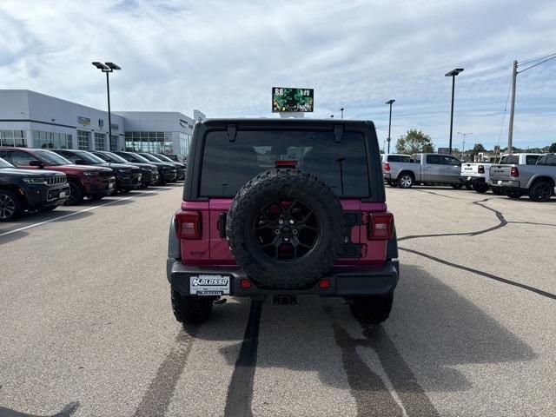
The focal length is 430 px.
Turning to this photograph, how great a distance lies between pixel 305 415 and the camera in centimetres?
266

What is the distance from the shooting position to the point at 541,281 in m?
5.61

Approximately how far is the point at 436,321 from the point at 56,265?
514cm

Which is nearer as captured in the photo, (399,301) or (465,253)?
(399,301)

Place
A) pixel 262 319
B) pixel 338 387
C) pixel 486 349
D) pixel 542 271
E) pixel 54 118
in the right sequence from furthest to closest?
pixel 54 118 → pixel 542 271 → pixel 262 319 → pixel 486 349 → pixel 338 387

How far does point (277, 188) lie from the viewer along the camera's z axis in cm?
308

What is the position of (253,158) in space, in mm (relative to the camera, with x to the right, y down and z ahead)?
(-210, -423, 3633)

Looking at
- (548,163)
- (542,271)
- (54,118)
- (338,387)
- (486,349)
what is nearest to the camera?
(338,387)

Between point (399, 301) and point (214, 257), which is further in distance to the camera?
point (399, 301)

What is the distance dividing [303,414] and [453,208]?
12258mm

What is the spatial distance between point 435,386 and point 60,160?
44.8 ft

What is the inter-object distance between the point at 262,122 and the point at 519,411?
2747mm

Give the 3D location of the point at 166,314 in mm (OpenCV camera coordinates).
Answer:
(-1121, 1069, 4305)

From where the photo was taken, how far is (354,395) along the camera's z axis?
2893 millimetres

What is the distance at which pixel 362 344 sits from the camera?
145 inches

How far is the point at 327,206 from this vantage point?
122 inches

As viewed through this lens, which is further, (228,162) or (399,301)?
(399,301)

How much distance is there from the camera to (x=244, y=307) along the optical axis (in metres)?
4.57

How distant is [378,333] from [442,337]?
56 centimetres

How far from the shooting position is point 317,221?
3166 millimetres

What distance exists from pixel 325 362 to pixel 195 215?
155cm

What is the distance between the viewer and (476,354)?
3.52 meters

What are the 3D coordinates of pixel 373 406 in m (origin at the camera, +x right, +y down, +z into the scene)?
(0.62, 1.28, 2.77)
